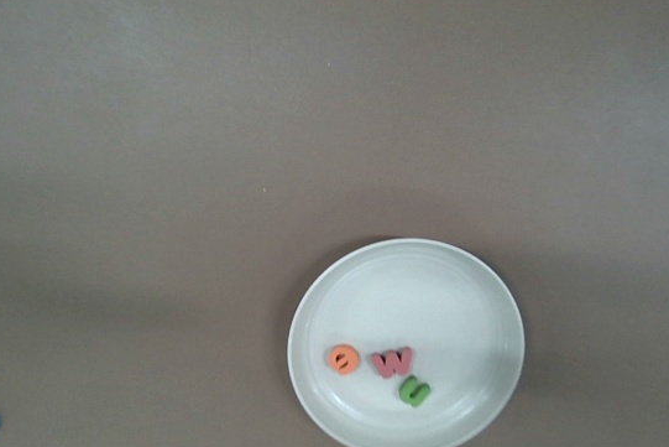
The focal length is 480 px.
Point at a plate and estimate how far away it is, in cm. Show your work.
Location: (426, 296)
Edge pixels: (288, 348), (523, 348)
Size in the image = 523 - 288 = 235 px
True size ≈ 19.6 cm
Depth = focal length * true size / size in the image = 480 * 19.6 / 235 = 40.0 cm
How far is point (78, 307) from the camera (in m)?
0.41
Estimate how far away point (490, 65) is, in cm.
36.0
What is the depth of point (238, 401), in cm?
43.6
